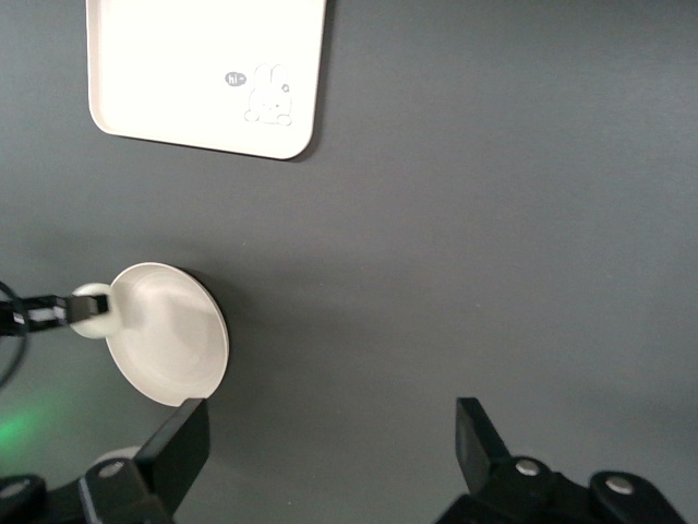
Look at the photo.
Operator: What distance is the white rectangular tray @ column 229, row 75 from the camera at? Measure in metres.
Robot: 0.474 meters.
